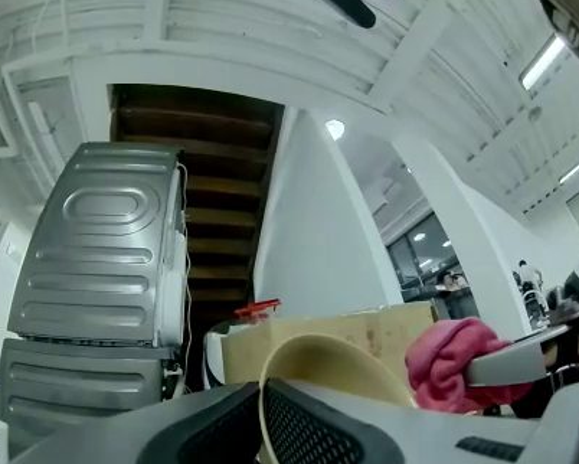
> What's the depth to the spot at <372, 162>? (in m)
3.003
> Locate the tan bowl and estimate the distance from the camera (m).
<342, 368>, 0.134 m
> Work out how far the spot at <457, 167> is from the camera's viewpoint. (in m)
2.330
